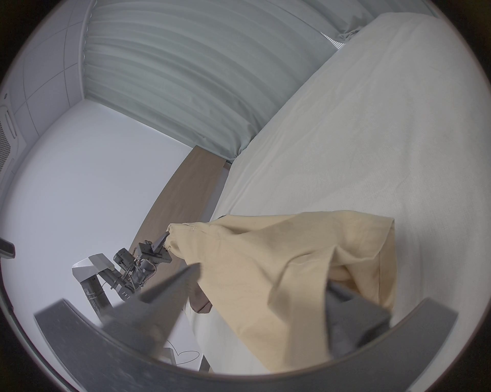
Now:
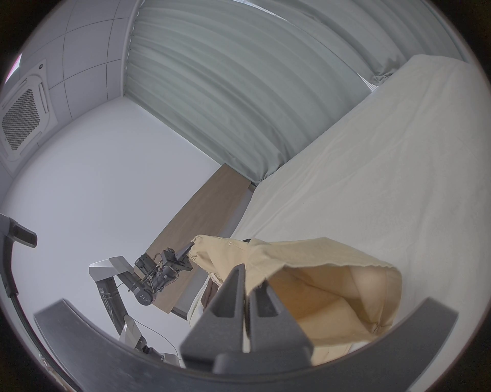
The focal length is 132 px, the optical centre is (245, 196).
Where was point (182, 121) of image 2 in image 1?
[145, 109]
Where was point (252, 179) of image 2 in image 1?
[227, 156]
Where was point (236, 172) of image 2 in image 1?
[209, 152]
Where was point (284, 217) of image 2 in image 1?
[255, 185]
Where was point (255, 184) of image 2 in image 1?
[230, 162]
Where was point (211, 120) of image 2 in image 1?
[174, 102]
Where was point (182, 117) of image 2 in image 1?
[144, 105]
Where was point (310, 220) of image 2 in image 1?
[278, 180]
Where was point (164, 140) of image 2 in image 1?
[130, 133]
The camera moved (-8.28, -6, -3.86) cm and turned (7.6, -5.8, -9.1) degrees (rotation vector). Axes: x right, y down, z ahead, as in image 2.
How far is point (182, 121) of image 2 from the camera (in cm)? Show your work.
In image 1: (145, 109)
Lens distortion: too large to triangulate
Estimated depth ~ 131.2 cm
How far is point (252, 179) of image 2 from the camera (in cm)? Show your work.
In image 1: (227, 156)
Lens distortion: small
Corrected for the turn = (227, 156) rotated by (-7.6, 5.8, 9.1) degrees = (246, 173)
Shift in x = 246 - 252 = -6 px, too small to triangulate
Estimated depth ~ 154.2 cm
